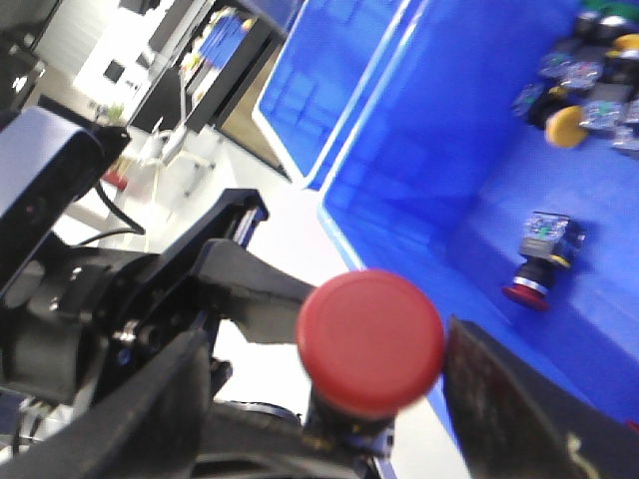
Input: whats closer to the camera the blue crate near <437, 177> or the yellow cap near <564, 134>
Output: Pretty sure it's the yellow cap.
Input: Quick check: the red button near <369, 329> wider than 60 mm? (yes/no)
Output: No
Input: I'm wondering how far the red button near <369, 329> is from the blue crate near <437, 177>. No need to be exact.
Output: Roughly 419 mm in a straight line.
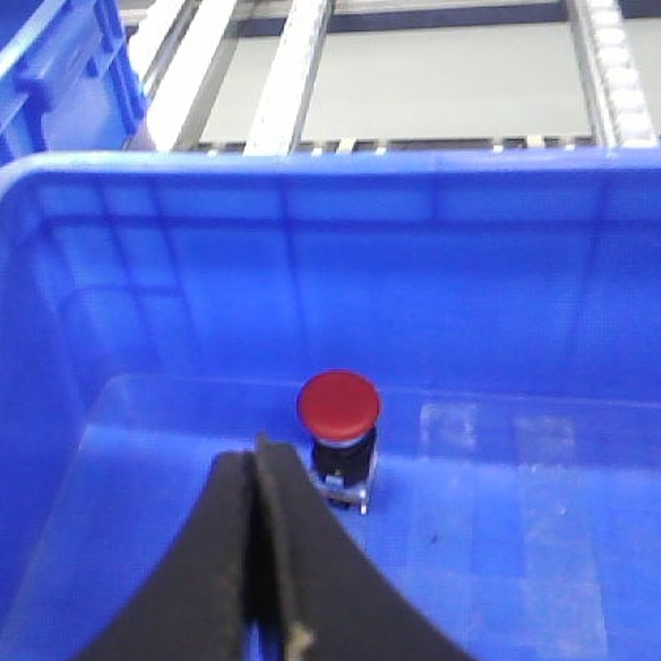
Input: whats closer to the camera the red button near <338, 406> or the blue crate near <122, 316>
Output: Pretty sure it's the red button.
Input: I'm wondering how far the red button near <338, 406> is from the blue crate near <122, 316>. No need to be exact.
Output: Roughly 147 mm in a straight line.
